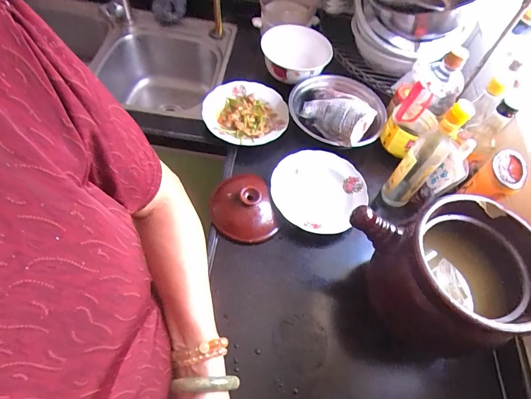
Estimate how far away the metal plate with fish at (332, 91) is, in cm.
74.8
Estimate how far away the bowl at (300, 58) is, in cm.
85.8
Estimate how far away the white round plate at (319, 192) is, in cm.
68.9
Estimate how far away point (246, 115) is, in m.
0.760
